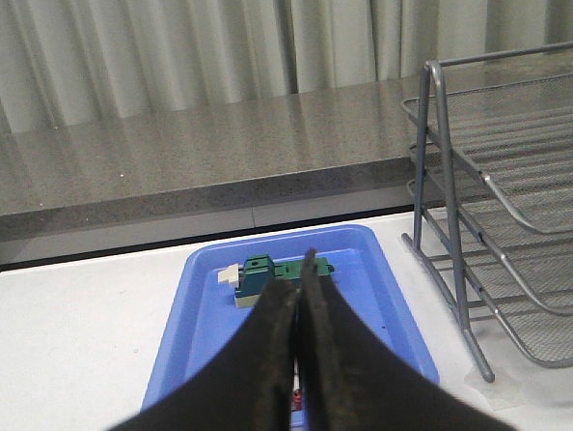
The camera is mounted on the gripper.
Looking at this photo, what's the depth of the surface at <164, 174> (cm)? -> Roughly 79.2 centimeters.
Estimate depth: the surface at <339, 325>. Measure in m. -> Roughly 0.090 meters.
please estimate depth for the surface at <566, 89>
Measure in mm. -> Roughly 615 millimeters.
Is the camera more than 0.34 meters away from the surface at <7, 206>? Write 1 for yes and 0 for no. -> 1
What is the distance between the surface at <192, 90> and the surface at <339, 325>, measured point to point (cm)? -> Roughly 115.3 centimeters.
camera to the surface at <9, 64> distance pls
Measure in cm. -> Roughly 114.4 centimeters.
